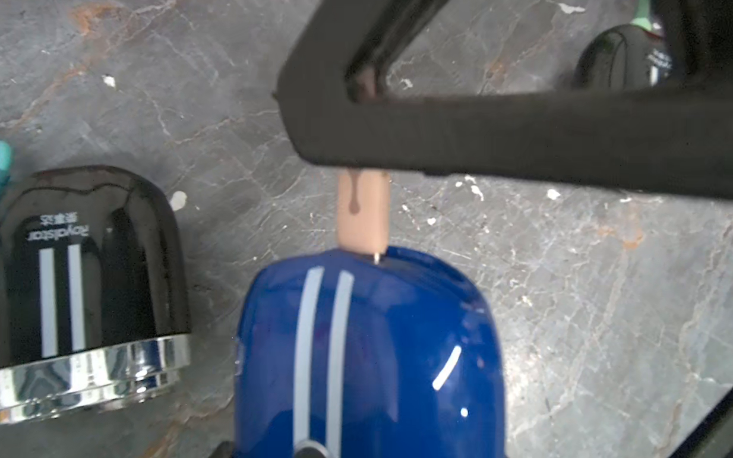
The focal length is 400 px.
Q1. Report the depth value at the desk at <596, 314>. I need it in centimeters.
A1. 18.1 centimeters.

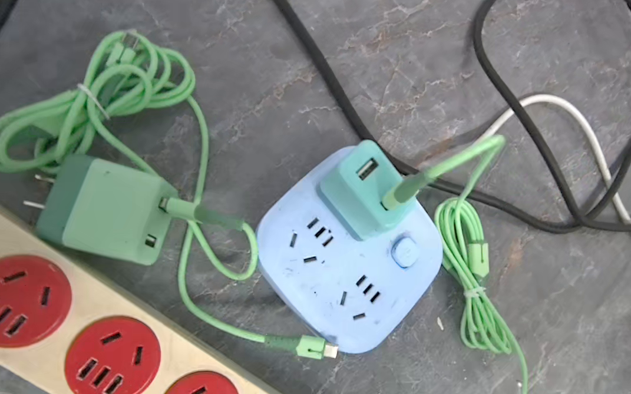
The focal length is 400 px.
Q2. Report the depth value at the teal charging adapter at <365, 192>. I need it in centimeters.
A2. 19.0 centimeters.

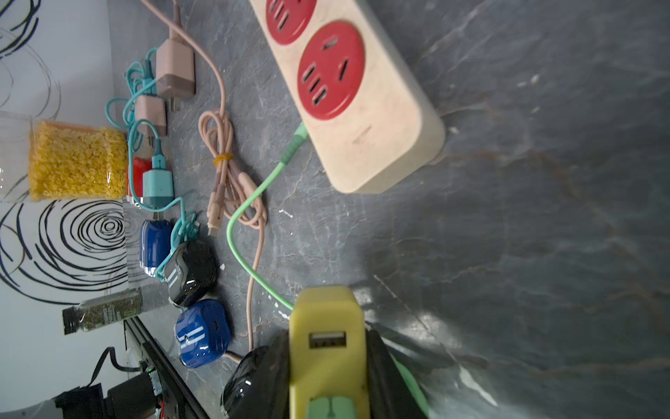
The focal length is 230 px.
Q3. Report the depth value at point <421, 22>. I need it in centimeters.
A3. 10.4 centimeters.

